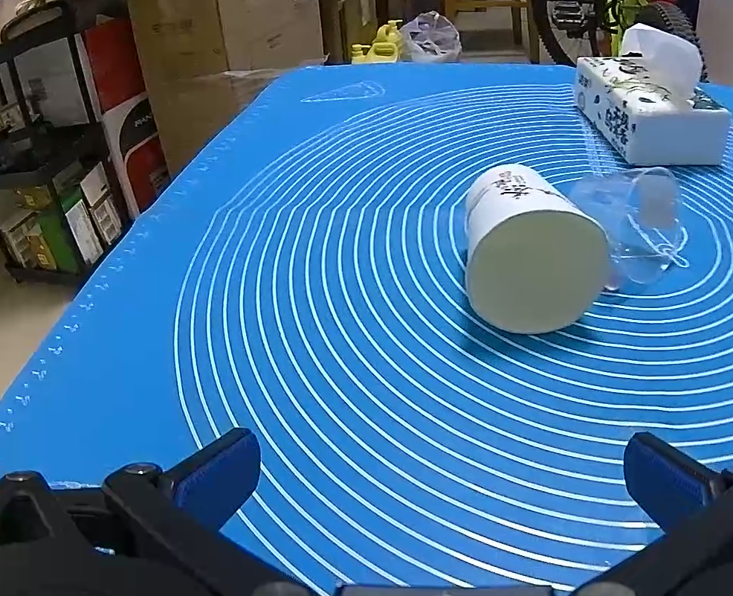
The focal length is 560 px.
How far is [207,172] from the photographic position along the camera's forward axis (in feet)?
1.459

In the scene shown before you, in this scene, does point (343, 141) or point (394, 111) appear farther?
point (394, 111)

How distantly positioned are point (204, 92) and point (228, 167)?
0.684m

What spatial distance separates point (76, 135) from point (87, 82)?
11.0 centimetres

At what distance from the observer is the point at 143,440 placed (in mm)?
240

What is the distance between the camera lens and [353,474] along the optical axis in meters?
0.216

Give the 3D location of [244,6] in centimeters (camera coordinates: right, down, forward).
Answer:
(-25.1, -55.8, 95.4)

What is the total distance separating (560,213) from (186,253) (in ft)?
0.786

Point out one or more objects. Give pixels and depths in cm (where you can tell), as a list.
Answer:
- clear plastic cup (641,226)
- tissue box (650,117): 35.1 cm
- white paper cup (531,256): 23.9 cm
- blue mat (369,397): 24.6 cm

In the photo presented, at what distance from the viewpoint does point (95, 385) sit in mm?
271

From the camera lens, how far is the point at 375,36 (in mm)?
1690

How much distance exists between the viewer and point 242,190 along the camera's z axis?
1.353ft

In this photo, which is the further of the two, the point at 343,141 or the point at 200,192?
the point at 343,141

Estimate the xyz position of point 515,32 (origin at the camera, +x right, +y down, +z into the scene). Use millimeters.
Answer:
(622, -1175, 2184)

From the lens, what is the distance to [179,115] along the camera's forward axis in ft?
3.551

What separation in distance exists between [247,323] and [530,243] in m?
0.152

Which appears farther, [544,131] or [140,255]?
[544,131]

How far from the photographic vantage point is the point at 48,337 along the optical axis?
0.308 metres
